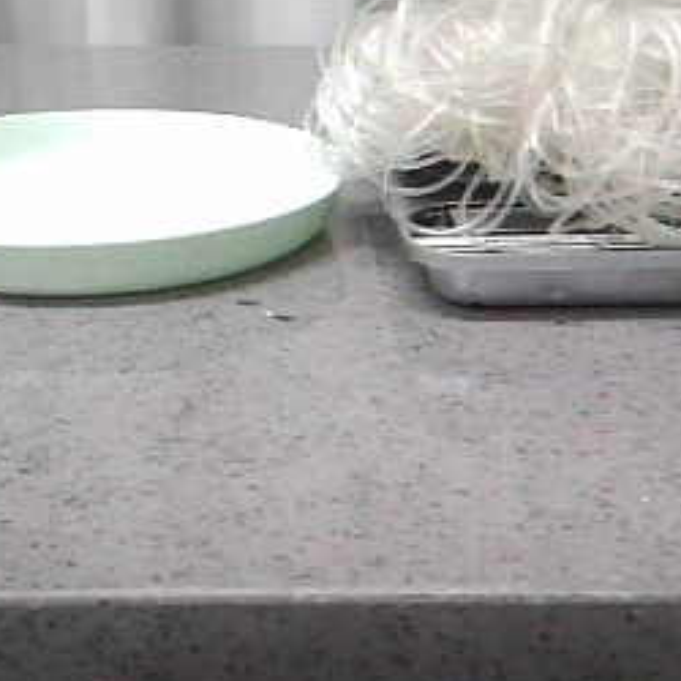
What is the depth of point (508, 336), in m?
0.392
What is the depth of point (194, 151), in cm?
55.4
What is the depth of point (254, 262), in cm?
42.8
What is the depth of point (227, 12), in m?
0.895
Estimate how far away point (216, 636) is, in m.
0.262
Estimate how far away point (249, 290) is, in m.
0.427
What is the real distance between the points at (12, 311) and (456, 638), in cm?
19.8
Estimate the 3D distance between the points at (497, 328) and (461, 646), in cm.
15.2
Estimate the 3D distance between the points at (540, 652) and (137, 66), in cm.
66.4
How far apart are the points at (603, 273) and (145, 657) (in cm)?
18.9
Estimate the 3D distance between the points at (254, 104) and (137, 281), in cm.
51.5
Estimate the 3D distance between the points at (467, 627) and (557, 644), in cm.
1.8
